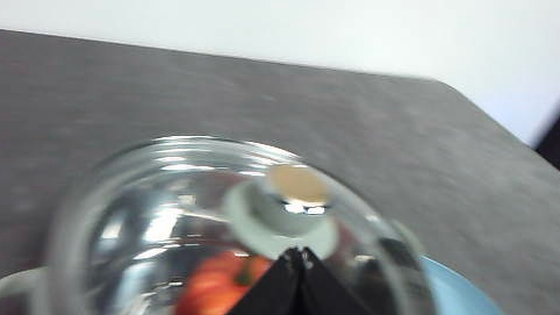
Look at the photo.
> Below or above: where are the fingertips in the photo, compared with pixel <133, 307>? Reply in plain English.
The fingertips appear above pixel <133, 307> in the photo.
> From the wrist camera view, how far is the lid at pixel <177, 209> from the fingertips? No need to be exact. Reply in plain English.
roughly 0.26m
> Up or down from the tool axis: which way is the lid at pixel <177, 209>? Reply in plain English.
Go down.
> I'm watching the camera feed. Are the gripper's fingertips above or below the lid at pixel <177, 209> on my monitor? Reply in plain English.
The gripper's fingertips appear below the lid at pixel <177, 209> in the frame.
